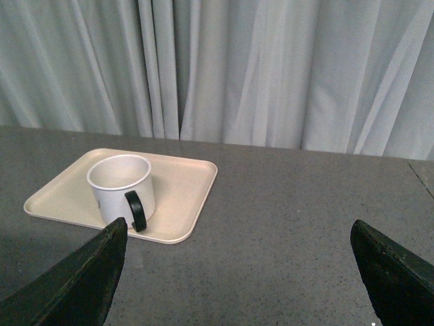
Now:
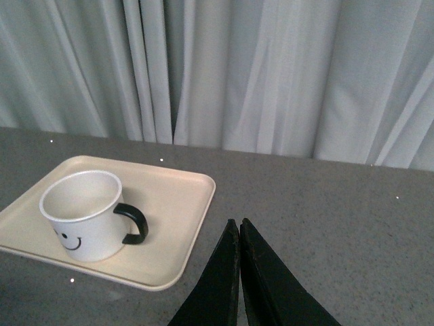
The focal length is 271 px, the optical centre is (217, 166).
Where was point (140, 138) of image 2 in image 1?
[150, 135]
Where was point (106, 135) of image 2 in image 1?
[120, 133]
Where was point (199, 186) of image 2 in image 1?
[203, 170]
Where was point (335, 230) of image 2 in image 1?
[317, 202]
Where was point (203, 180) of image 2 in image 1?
[207, 165]
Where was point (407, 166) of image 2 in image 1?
[381, 154]
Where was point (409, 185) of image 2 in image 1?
[382, 169]
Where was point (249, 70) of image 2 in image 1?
[245, 74]
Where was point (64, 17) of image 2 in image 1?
[90, 32]
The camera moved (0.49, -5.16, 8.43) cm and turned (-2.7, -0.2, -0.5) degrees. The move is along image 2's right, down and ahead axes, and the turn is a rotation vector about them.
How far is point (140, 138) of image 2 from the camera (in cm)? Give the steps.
Match in image 1: (150, 135)
Lens distortion: small
Without the rotation = (150, 135) rotated by (2.7, 0.2, 0.5) degrees = (151, 121)
Disparity in y = 121 − 138 = -17 px
Pixels from centre = 121 − 166 = -45 px
Depth = (focal length × move down − pixels from centre × move ahead) / disparity = (271 × (-5.16) − (-45) × 8.43) / (-17) = (-1398.36 − (-379.35)) / (-17) = -1019.01 / (-17) = 59.9 cm
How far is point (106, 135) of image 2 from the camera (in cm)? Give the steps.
Match in image 1: (120, 133)
Lens distortion: small
Without the rotation = (120, 133) rotated by (2.7, 0.2, 0.5) degrees = (121, 119)
Disparity in y = 119 − 135 = -16 px
Pixels from centre = 119 − 166 = -47 px
Depth = (focal length × move down − pixels from centre × move ahead) / disparity = (271 × (-5.16) − (-47) × 8.43) / (-16) = (-1398.36 − (-396.21)) / (-16) = -1002.15 / (-16) = 62.6 cm
